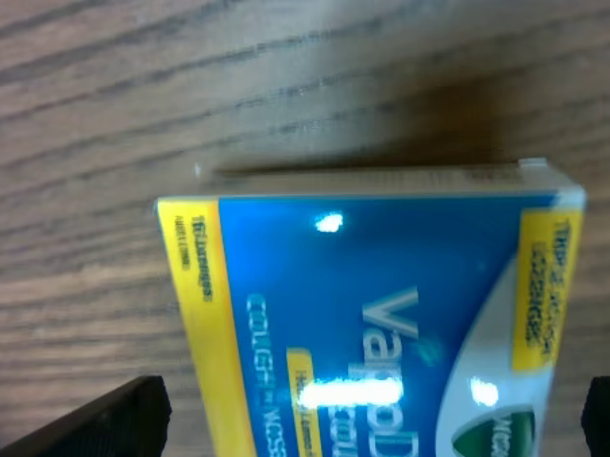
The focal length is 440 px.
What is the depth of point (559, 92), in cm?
10.0
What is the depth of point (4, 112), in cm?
10.6
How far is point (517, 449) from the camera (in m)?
0.10
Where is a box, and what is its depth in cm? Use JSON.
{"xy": [371, 282], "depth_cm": 8.5}
